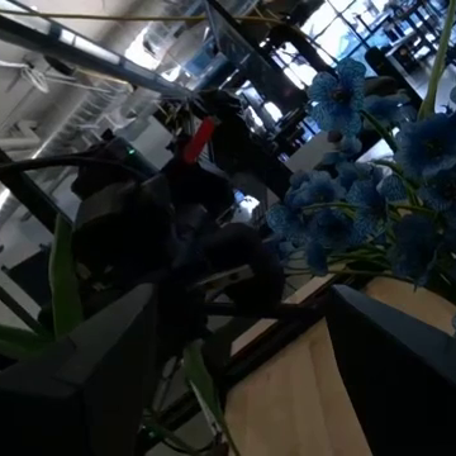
Question: What three-part shift, in the hand's frame, reaches the stem at pixel 371,119 in mm? Reply in plain English.
Answer: To get to the stem at pixel 371,119: 71 mm right, 35 mm up and 116 mm forward.

